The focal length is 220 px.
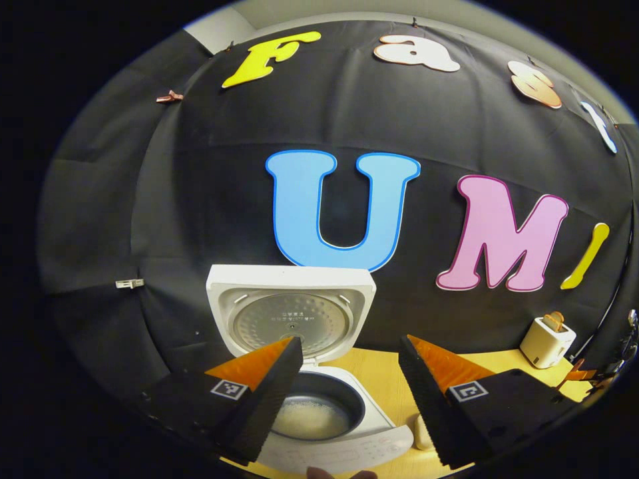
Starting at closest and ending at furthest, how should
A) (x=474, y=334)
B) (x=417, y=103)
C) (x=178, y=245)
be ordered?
(x=417, y=103) → (x=474, y=334) → (x=178, y=245)

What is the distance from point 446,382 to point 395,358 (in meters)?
0.607

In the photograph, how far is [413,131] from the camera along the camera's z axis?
375 mm

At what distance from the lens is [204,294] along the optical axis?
638 millimetres

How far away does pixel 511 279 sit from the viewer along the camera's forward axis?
0.357 m

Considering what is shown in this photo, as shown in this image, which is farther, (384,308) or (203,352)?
(203,352)

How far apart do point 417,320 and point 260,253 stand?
462mm

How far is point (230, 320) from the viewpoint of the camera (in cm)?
28.3

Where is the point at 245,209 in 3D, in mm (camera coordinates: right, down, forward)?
(-191, -87, 520)

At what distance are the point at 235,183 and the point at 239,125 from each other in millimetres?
186

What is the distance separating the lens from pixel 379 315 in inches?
20.08

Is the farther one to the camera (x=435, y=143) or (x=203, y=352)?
(x=203, y=352)

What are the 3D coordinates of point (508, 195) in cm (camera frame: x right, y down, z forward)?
(41.0, -11.8, 32.2)

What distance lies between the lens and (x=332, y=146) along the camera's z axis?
0.432m

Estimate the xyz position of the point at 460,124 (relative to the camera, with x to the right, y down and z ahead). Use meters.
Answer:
(0.301, -0.302, 0.334)

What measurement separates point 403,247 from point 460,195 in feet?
0.616

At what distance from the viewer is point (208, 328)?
649mm

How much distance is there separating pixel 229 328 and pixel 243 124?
538mm

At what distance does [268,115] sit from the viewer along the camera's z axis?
450 millimetres

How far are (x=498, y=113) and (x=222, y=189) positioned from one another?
74.7 centimetres

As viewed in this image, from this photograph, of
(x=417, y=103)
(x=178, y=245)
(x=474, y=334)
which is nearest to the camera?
(x=417, y=103)

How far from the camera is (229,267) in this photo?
26.9cm
